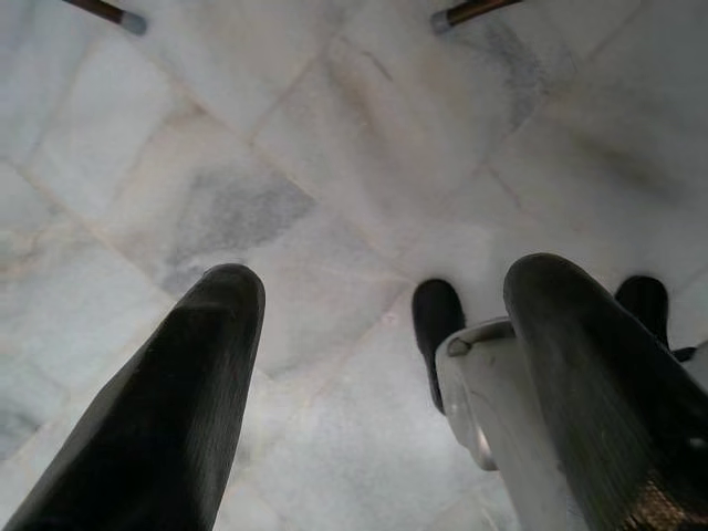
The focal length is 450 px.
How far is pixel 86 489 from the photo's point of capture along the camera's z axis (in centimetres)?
13.3

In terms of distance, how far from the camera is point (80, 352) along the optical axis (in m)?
0.696

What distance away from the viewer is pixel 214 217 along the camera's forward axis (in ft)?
2.174

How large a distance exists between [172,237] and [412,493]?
0.522 meters

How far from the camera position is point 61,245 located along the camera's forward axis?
687 mm

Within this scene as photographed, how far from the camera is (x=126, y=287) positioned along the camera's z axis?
0.683 m

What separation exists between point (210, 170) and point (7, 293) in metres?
0.382

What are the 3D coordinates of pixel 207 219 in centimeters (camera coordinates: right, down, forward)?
(-22.3, -6.9, 66.4)

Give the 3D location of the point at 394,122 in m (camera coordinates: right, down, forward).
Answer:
(0.051, -0.203, 0.635)

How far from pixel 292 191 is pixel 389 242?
0.159 metres

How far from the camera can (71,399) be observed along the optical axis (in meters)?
0.702

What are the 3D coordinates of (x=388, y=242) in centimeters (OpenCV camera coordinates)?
(4.4, -3.3, 64.4)

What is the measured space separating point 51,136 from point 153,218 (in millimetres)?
202

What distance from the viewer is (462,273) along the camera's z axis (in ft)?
2.095

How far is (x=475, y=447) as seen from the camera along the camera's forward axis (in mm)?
350

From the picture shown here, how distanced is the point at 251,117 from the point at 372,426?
483 mm

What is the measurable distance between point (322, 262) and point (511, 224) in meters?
0.273

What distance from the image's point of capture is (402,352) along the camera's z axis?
2.137ft
